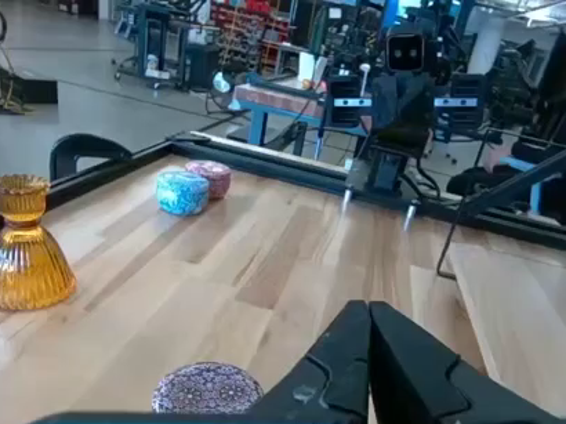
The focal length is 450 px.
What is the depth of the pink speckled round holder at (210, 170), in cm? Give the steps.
Physical size ≈ 5.5 cm
Opposite edges: (201, 160), (226, 191)
Apparent size = √((226 − 201)² + (191 − 160)²) = 40 px
Depth = focal length × physical size / apparent size = 450 × 5.5 / 40 = 61.9 cm
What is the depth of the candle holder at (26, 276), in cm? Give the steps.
Physical size ≈ 10.1 cm
Opposite edges: (25, 176), (25, 308)
Apparent size = 308 − 176 = 132 px
Depth = focal length × physical size / apparent size = 450 × 10.1 / 132 = 34.4 cm
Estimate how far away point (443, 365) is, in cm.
7.2
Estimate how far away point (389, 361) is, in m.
0.079
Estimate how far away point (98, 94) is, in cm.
397.7
